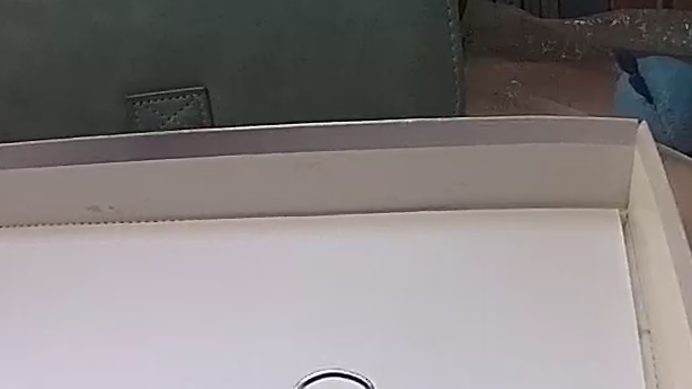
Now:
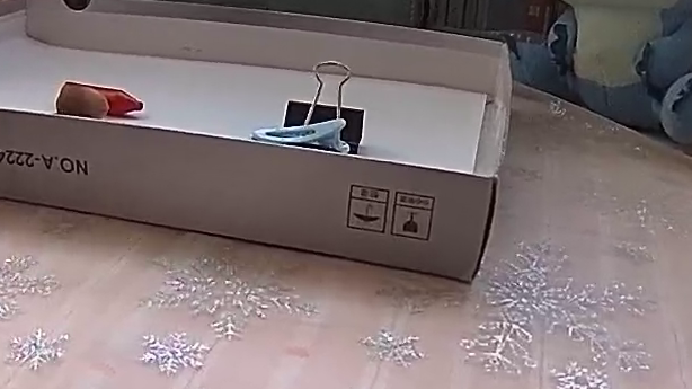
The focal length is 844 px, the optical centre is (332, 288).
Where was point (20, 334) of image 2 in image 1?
out of view
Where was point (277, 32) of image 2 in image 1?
[233, 161]
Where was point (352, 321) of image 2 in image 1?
out of view
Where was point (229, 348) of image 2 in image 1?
out of view
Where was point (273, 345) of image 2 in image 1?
out of view
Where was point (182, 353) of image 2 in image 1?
out of view
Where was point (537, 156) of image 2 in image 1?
out of view
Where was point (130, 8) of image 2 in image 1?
out of view
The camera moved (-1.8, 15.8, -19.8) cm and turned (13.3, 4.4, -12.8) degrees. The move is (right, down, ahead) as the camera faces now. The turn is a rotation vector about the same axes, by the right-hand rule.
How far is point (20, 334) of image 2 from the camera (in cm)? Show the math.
In image 1: out of view, so can't triangulate
Estimated depth ~ 21.9 cm
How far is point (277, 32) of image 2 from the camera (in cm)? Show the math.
In image 1: (233, 161)
Lens distortion: too large to triangulate
Estimated depth ~ 46.3 cm
